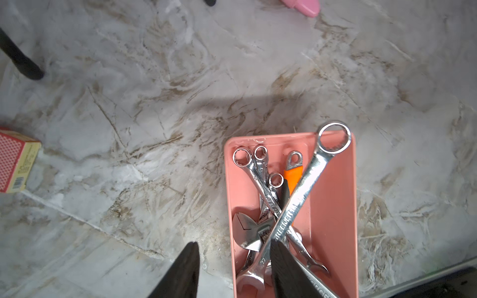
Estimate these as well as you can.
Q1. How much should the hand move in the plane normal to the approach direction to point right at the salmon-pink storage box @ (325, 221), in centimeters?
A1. Right 13.3 centimeters, down 10.8 centimeters.

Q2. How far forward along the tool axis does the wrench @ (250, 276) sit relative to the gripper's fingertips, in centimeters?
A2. 7.6 centimeters.

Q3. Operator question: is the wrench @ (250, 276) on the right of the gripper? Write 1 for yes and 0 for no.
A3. 1

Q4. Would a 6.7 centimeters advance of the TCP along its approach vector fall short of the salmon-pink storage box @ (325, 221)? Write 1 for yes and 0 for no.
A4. 1

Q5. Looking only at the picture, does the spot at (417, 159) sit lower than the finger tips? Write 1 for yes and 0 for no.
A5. 0.

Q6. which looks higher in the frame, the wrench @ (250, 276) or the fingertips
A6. The fingertips.

